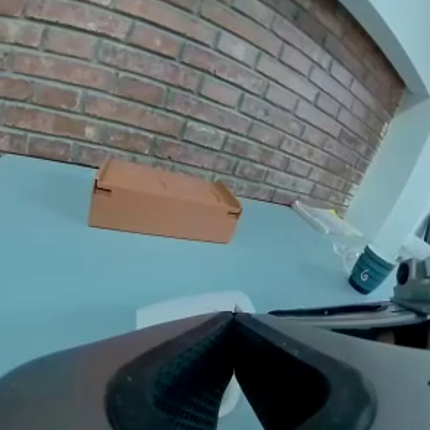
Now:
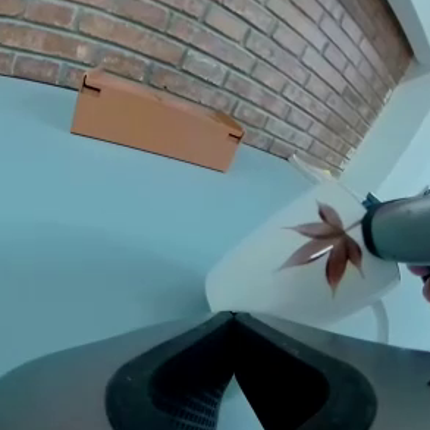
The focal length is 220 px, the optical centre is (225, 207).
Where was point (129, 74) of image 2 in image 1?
[135, 148]
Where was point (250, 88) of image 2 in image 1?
[248, 148]
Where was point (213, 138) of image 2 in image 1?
[215, 217]
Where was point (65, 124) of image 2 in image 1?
[82, 216]
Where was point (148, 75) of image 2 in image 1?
[153, 148]
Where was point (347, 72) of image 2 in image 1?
[340, 116]
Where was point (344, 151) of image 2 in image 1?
[346, 189]
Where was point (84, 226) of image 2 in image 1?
[112, 328]
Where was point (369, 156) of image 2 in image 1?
[371, 191]
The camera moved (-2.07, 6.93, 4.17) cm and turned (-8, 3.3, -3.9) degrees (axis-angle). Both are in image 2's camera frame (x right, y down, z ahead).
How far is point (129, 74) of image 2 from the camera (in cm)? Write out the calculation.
Match in image 1: (135, 148)
Lens distortion: too large to triangulate
Depth by eye ≈ 41.7 cm
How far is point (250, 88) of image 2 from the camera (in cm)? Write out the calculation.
Match in image 1: (248, 148)
Lens distortion: too large to triangulate
Depth by eye ≈ 54.8 cm
